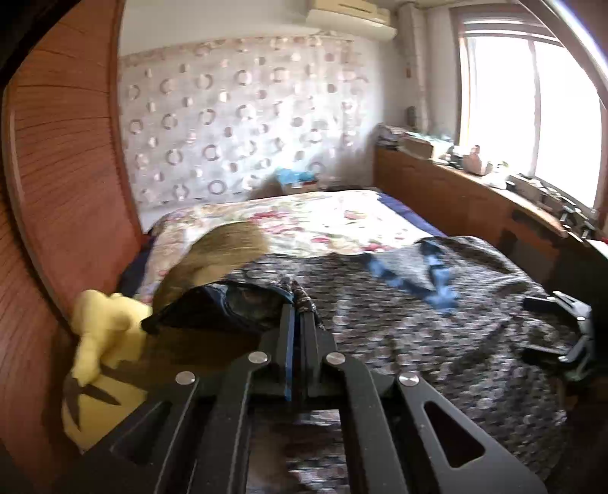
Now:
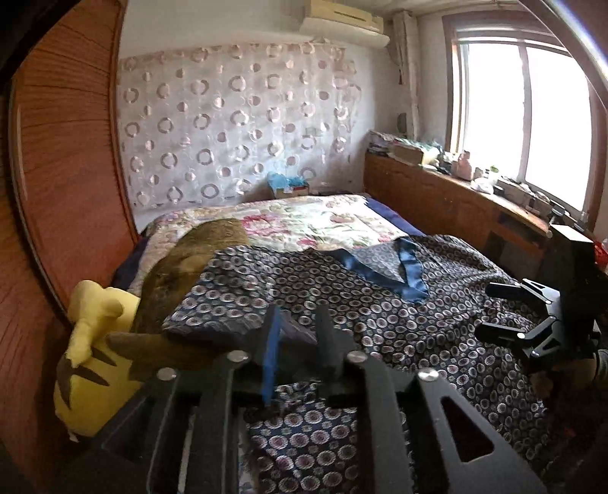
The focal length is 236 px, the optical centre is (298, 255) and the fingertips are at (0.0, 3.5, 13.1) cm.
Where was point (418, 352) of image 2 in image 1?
[455, 368]
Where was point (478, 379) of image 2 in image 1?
[511, 392]
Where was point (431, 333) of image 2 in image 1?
[465, 346]
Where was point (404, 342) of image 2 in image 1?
[441, 358]
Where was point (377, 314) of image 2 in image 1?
[411, 327]
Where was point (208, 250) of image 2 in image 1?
[225, 260]
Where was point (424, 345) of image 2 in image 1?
[461, 360]
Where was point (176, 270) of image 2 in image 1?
[192, 283]
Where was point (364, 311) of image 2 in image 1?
[397, 325]
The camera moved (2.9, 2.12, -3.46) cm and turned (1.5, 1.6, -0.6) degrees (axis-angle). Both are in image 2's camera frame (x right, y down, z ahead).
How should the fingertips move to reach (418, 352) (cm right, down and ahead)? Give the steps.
In image 1: (455, 368)
Lens distortion: too large to triangulate
Depth by eye: about 24.4 cm
Right of the camera: about 14.8 cm
Down from the camera: about 11.8 cm
Offset = (right, down, depth) - fingertips = (14.8, 11.8, 24.4) - (0.0, 3.5, 13.1) = (14.8, 8.3, 11.3) cm
Is that point where the fingertips would close? no
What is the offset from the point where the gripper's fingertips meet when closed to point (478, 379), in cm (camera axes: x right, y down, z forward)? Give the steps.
In image 1: (511, 392)
Lens distortion: too large to triangulate
Depth by eye: about 19.5 cm
Right of the camera: about 22.4 cm
Down from the camera: about 15.3 cm
Offset = (right, down, depth) - fingertips = (22.4, 15.3, 19.5) - (0.0, 3.5, 13.1) = (22.4, 11.8, 6.4) cm
Is that point where the fingertips would close? no
